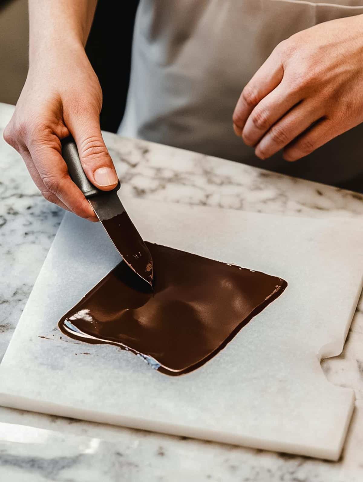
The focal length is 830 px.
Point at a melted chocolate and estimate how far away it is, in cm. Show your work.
Position in the image: (172, 308)
Endpoints: (58, 324), (284, 289)
Apparent span = √((284 - 58)² + (324 - 289)²) = 229 px
True span ≈ 21.0 cm
Distance from the camera = focal length × true span / apparent span = 830 × 21.0 / 229 = 76.1 cm
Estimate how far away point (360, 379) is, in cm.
74.1
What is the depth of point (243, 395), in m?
0.710
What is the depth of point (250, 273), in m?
0.805
